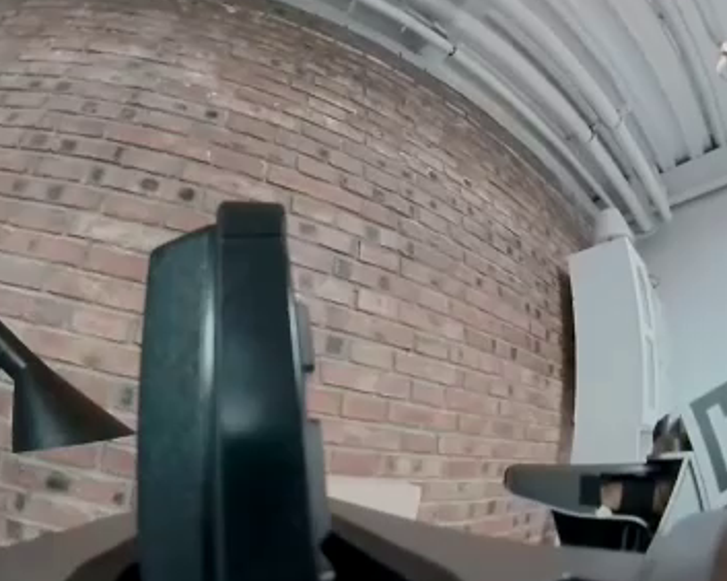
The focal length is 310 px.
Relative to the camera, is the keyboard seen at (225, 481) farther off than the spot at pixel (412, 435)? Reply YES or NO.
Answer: NO.
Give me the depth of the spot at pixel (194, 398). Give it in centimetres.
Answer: Roughly 5.3 cm.
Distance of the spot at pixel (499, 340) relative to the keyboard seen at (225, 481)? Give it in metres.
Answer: Around 1.052 m, point to point.
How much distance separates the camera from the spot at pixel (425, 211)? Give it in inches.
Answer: 37.1 in from the camera.
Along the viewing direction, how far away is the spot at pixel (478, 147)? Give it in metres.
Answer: It's about 1.281 m away.
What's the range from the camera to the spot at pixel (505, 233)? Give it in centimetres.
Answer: Estimated at 118.4 cm.
